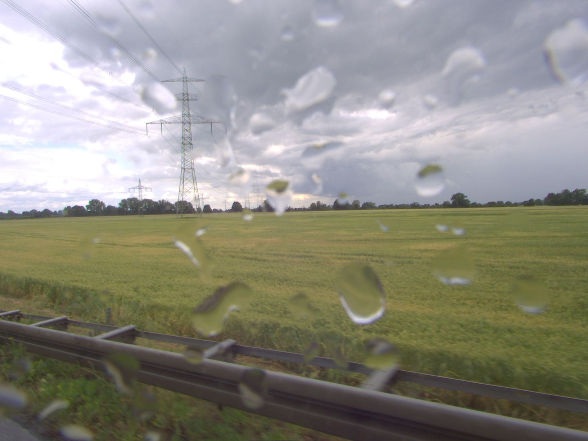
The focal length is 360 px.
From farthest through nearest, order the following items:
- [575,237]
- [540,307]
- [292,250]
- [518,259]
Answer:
[575,237] > [292,250] > [518,259] > [540,307]

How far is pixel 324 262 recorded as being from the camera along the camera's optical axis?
18054mm

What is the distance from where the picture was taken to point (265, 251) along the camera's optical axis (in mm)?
22329

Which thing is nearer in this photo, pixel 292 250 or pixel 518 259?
pixel 518 259

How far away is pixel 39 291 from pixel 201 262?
722cm

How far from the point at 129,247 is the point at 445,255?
22388 mm

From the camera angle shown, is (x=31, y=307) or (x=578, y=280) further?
(x=578, y=280)

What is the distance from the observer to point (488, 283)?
1193cm

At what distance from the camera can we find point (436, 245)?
25407 mm

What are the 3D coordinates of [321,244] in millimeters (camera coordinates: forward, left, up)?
(27701, -2124, -1806)

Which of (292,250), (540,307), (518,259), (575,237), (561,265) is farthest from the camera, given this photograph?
(575,237)

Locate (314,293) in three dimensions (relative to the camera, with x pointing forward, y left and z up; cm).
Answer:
(1111, -64, -216)

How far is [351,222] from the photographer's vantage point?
71.2 meters

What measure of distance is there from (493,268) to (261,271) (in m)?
9.95

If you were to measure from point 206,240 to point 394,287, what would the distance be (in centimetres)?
2633

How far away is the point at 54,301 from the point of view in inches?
445

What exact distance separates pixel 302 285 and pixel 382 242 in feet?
61.0

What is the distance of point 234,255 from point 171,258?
3.69m

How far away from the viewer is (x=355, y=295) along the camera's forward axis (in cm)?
1069

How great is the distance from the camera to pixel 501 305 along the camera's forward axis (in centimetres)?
950

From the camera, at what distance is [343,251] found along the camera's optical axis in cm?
2215

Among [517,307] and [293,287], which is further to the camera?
[293,287]

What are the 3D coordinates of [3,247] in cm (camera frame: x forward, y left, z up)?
(2772, 2283, -208)
